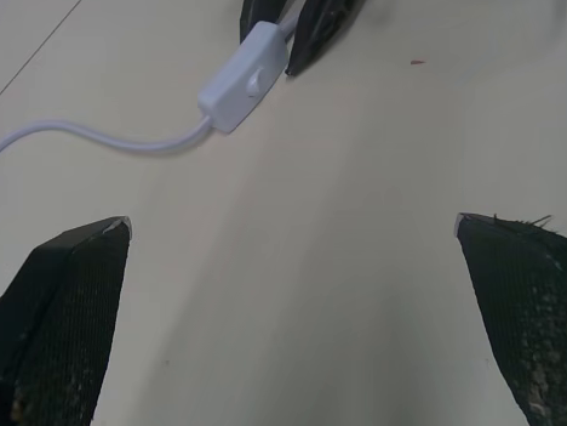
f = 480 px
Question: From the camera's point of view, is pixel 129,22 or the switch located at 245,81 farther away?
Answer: Pixel 129,22.

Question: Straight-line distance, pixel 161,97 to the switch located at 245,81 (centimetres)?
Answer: 5.9 cm.

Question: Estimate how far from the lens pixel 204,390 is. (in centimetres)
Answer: 18.9 cm.

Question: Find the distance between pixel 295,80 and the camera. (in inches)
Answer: 9.8 in.

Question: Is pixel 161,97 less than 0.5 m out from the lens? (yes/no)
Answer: Yes.

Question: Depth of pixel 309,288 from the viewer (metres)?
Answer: 0.199 m.

